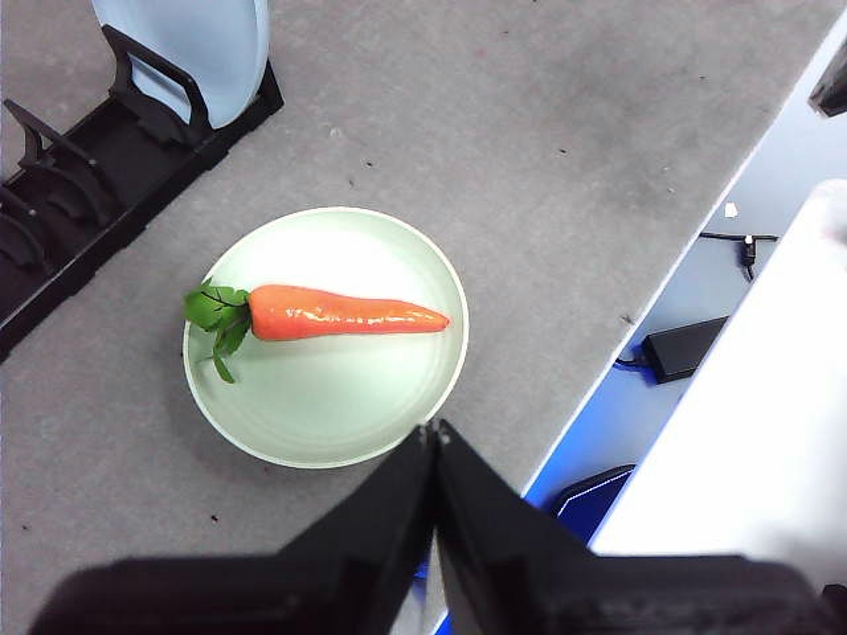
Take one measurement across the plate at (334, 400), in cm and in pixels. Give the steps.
Physical size ≈ 19.5 cm
Edge pixels: (276, 461), (378, 213)
Size in pixels = √((378 − 276)² + (461 − 213)²) = 268 px
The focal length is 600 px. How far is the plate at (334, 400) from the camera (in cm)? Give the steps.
Distance from the camera = focal length × physical size / size in pixels = 600 × 19.5 / 268 = 43.7 cm
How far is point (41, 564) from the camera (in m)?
0.385
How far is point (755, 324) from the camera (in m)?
0.446
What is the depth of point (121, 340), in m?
0.450
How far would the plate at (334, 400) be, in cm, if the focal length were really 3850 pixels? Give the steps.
Distance from the camera = focal length × physical size / size in pixels = 3850 × 19.5 / 268 = 280.1 cm
